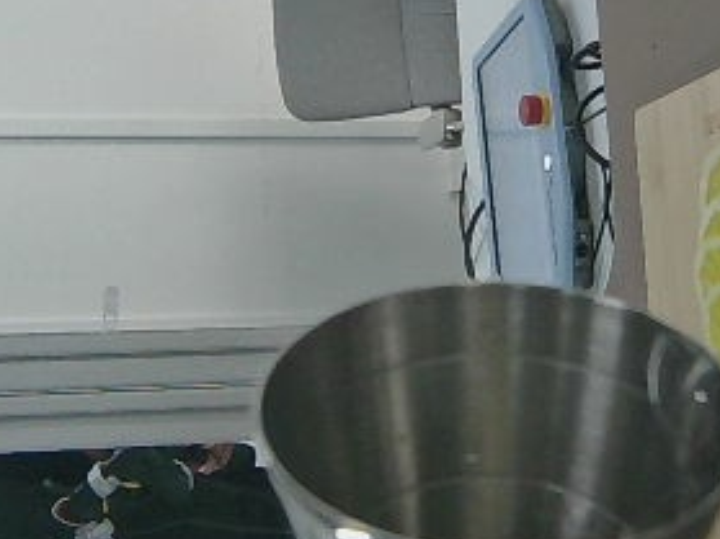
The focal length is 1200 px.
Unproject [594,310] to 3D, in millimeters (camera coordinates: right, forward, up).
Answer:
(40, 203, -7)

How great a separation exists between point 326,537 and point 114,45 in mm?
2493

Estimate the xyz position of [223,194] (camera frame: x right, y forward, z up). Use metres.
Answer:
(-0.291, 2.569, 0.161)

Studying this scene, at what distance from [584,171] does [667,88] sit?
1.210 ft

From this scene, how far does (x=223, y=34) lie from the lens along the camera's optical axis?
2590mm

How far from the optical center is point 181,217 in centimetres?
255.1

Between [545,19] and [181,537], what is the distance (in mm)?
910

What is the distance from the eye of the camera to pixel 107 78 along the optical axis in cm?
254.0

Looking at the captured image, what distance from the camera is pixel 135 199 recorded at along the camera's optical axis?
8.322 ft

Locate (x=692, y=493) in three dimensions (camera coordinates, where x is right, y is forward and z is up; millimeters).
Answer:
(51, 186, -34)

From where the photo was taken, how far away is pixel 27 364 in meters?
0.653

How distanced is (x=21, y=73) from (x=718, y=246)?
85.68 inches

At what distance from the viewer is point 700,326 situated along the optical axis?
59.9cm

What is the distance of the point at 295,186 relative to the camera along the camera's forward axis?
259.8 centimetres

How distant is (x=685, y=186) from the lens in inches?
24.11

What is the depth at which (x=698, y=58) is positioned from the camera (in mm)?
628
